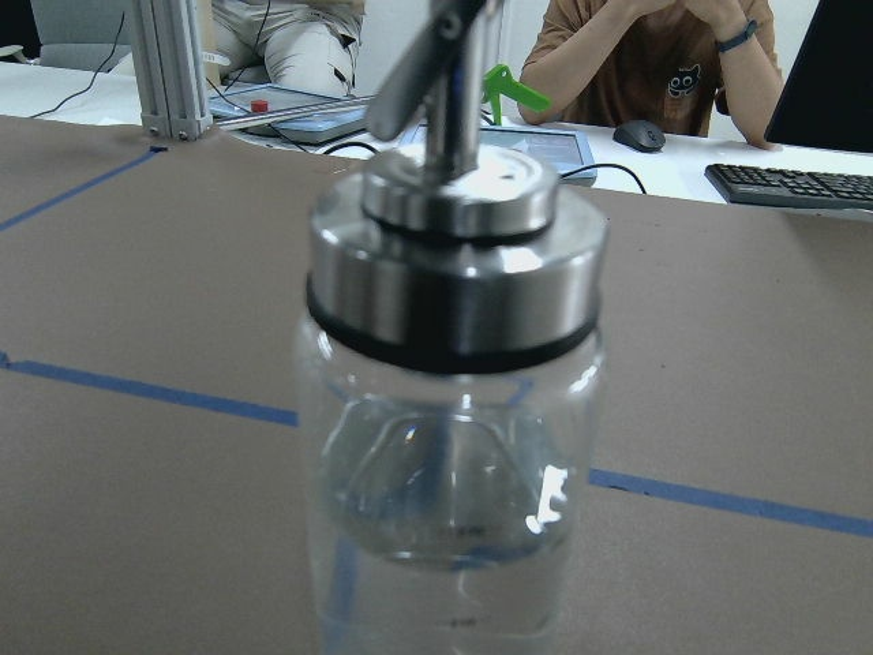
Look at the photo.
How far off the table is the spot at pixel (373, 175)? around 16.9 cm
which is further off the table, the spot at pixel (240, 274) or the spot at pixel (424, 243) the spot at pixel (424, 243)
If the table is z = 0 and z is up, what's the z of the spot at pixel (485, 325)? around 14.9 cm
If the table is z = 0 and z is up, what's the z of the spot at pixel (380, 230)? around 16.2 cm
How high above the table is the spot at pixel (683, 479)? around 0.0 cm
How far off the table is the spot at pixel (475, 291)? around 15.6 cm
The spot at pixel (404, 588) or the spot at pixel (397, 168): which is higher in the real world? the spot at pixel (397, 168)
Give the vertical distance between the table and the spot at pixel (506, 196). around 16.9 cm
